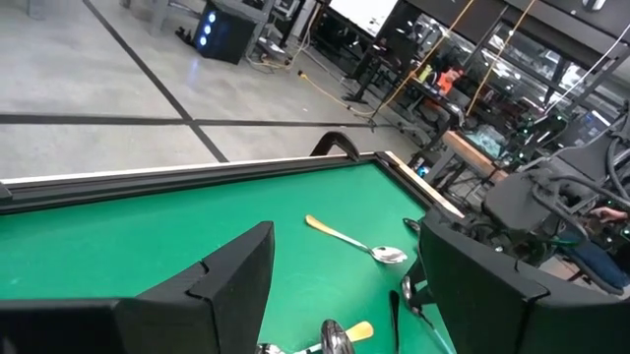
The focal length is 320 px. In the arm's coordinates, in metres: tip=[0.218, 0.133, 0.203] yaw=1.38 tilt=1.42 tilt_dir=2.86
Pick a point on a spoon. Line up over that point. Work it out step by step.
Spoon: pixel (388, 255)
Where the gripper would land: below the picture
Offset right in the picture ≈ 0.220 m
Offset up in the picture ≈ 0.283 m
Picture right, in the arm's axes = (cos(yaw), sin(yaw)) = (cos(1.38), sin(1.38)) = (0.190, 0.982)
Picture up, in the arm's axes = (-sin(yaw), cos(yaw)) = (-0.982, 0.190)
Move = offset right * picture right + offset up * picture up = 0.220 * (0.190, 0.982) + 0.283 * (-0.982, 0.190) = (-0.236, 0.270) m
New position = tip + move = (0.218, 0.133) + (-0.236, 0.270) = (-0.018, 0.403) m
Length of the move = sqrt((-0.236)^2 + 0.270^2) = 0.359 m
Lined up to begin with (within 0.02 m)? 0.359 >= 0.02, so no
